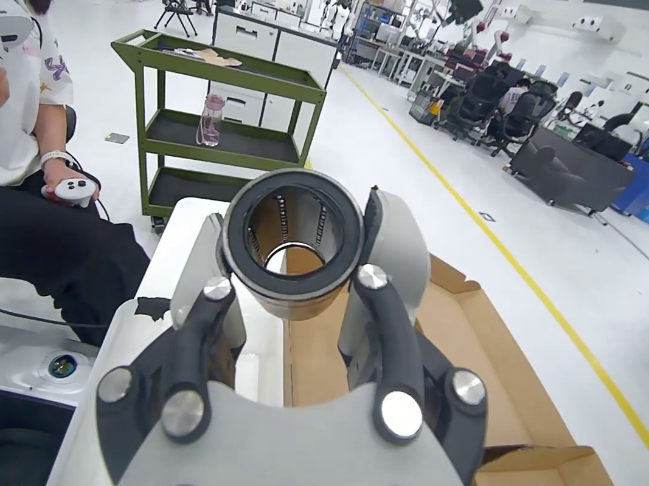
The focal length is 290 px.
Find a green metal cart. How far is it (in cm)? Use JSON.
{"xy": [170, 131], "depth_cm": 122.9}
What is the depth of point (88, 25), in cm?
345.8
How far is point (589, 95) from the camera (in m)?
3.101
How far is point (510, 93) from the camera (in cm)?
354.0
